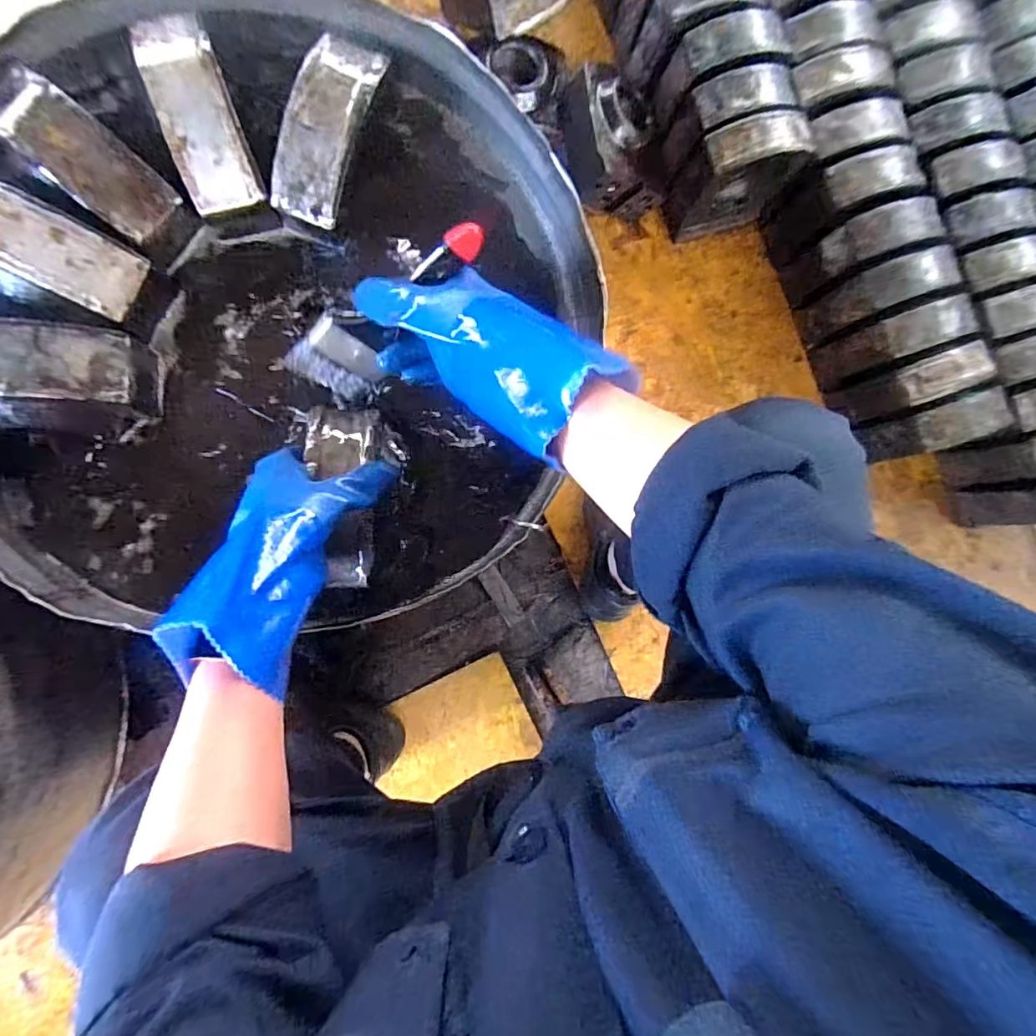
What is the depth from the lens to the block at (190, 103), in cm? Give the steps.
Opposite edges: (160, 16), (234, 212)
True size across the line of sight ≈ 17.5 cm
Apparent size = √((234 - 160)² + (212 - 16)²) = 210 px
Focal length ≈ 530 px
Depth = focal length · true size / apparent size = 530 · 17.5 / 210 = 44.2 cm
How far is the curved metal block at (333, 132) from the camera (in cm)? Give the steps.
Opposite edges: (352, 43), (294, 219)
True size across the line of sight ≈ 16.3 cm
Apparent size = √((352 - 294)² + (219 - 43)²) = 185 px
Depth = focal length · true size / apparent size = 530 · 16.3 / 185 = 46.7 cm
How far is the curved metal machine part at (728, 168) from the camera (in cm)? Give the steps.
Opposite edges: (790, 109), (675, 241)
True size across the line of sight ≈ 27.2 cm
Apparent size = √((790 - 675)² + (241 - 109)²) = 175 px
Depth = focal length · true size / apparent size = 530 · 27.2 / 175 = 82.4 cm
